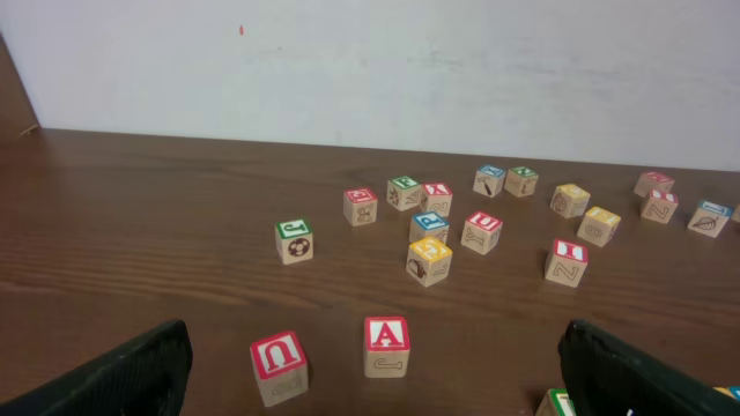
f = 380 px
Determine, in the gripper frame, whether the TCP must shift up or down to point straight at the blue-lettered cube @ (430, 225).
You'd move down.
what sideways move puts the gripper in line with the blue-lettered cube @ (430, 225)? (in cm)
5.8 cm right, more or less.
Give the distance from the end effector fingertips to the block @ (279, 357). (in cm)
The gap is 17.0 cm.
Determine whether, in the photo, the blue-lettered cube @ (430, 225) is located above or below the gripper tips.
The blue-lettered cube @ (430, 225) appears above the gripper tips in the photo.
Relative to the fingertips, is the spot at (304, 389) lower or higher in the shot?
In the shot, the spot at (304, 389) appears lower than the fingertips.
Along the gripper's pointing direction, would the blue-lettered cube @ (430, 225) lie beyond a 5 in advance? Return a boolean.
True
